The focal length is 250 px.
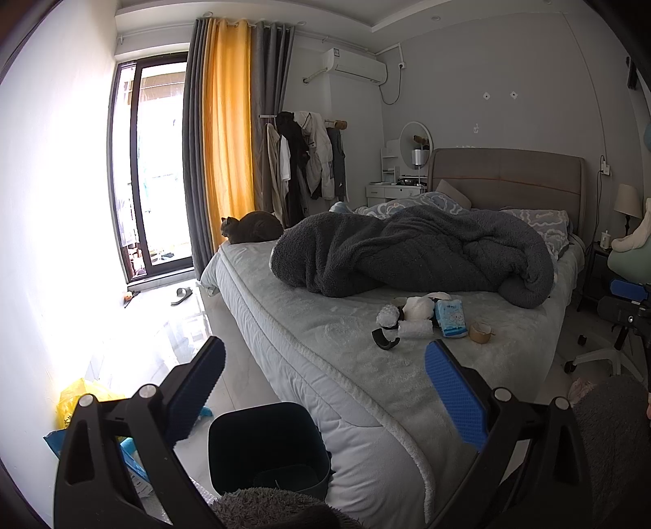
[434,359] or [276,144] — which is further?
[276,144]

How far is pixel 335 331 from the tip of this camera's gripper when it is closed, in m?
0.344

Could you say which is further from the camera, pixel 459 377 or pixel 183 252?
pixel 183 252

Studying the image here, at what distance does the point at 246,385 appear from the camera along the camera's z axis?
88.9cm

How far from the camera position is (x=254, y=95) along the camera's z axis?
70.48 inches

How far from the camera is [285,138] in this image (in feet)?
5.992

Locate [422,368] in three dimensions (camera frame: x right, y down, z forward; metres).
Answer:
(0.149, 0.148, 0.333)

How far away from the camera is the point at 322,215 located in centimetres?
68.9

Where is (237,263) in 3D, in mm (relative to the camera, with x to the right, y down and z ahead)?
(-353, -26, 985)

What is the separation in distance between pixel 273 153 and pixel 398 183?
146.1cm

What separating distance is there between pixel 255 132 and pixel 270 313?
6.237 ft

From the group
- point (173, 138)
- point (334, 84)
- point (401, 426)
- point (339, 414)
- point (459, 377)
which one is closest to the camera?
point (459, 377)

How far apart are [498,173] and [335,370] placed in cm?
213.4

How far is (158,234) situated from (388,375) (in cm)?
242.0

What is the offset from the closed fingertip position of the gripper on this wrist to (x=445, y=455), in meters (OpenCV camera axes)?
(0.141, 0.180, 0.073)

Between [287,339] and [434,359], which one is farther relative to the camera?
[287,339]

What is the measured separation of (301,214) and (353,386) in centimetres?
198.9

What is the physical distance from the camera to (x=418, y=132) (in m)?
2.326

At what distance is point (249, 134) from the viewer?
6.232 feet

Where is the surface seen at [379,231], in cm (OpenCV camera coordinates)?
(15.6, -10.8, 69.1)

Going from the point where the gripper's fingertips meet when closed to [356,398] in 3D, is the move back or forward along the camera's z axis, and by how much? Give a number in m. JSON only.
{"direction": "forward", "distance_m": 0.186}

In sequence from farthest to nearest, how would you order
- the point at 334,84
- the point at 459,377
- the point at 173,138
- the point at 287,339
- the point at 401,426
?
the point at 334,84, the point at 173,138, the point at 287,339, the point at 401,426, the point at 459,377

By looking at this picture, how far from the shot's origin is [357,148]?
2624 millimetres

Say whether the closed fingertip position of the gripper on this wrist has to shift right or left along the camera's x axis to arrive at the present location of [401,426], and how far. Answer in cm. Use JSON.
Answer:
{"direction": "right", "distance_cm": 9.7}

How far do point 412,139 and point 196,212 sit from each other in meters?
2.356

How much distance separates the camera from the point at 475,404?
0.064 metres

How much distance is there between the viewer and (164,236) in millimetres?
2051
